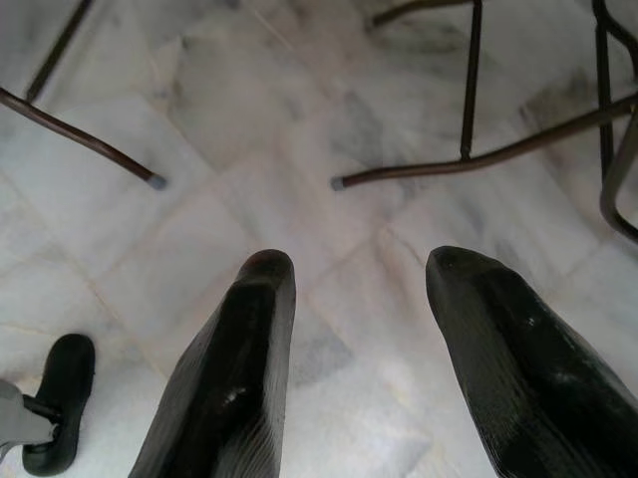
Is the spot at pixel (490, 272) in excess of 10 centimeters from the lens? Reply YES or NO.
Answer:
NO
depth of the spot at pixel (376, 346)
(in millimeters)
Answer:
Around 684 millimeters.
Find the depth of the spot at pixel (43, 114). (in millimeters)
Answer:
I'd say 632 millimeters.
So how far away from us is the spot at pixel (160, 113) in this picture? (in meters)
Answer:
The spot at pixel (160, 113) sits about 0.811 meters away.
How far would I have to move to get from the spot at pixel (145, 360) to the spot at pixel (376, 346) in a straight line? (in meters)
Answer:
0.380 meters
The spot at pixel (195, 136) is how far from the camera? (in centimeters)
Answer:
The spot at pixel (195, 136) sits about 79.5 centimeters away.
